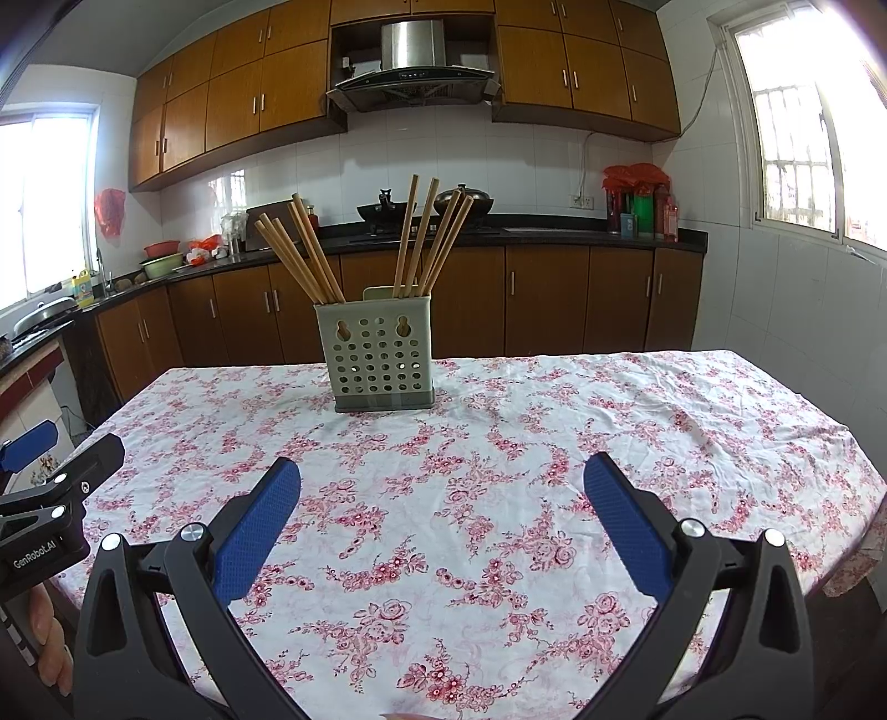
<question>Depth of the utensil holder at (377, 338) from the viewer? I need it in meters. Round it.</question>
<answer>Approximately 0.37 m</answer>
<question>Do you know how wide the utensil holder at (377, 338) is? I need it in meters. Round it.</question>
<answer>Approximately 0.12 m</answer>
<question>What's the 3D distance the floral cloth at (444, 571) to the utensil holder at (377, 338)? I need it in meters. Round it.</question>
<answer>Approximately 0.25 m</answer>
